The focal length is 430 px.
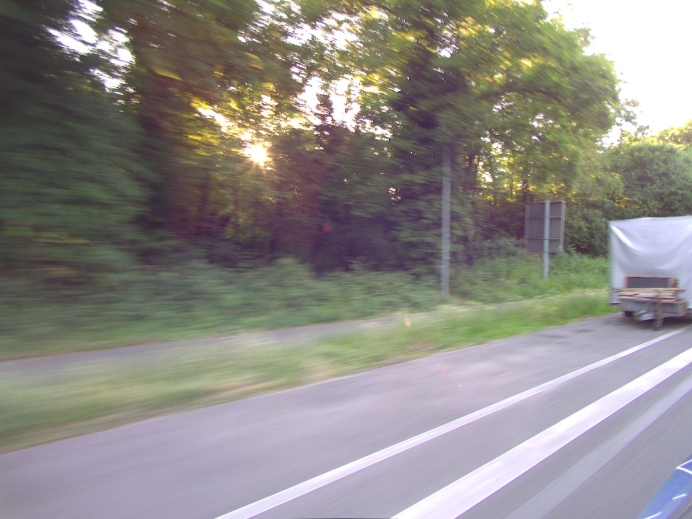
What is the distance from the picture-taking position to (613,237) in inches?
412

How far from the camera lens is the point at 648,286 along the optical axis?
9.81 m

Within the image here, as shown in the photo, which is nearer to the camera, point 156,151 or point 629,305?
point 629,305

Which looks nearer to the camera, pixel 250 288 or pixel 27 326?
pixel 27 326

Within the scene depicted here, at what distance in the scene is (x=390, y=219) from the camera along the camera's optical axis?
15617mm

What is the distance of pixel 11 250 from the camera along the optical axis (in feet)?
26.9

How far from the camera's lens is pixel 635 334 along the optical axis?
8455 mm

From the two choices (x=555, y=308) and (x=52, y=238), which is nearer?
(x=52, y=238)

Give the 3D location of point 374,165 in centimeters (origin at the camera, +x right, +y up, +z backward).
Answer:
(100, 313, -1479)

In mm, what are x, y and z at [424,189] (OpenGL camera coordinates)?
(2762, 2374, -15017)

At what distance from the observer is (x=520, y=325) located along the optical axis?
30.6 feet

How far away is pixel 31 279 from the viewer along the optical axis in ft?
27.4

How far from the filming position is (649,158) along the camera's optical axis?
107 ft

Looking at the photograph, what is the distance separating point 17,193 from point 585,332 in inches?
441

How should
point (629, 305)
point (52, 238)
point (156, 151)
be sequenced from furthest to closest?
1. point (156, 151)
2. point (629, 305)
3. point (52, 238)

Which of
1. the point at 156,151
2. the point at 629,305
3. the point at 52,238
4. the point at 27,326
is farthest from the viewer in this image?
the point at 156,151

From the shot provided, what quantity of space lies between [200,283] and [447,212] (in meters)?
8.91

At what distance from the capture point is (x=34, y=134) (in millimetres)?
7842

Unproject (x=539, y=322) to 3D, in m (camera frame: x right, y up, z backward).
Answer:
(4.34, -1.37, -9.65)

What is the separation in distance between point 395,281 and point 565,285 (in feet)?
34.7

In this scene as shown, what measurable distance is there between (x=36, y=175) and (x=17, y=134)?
0.73 meters

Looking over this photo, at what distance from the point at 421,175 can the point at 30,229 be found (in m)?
10.3

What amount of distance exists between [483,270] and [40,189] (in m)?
15.2
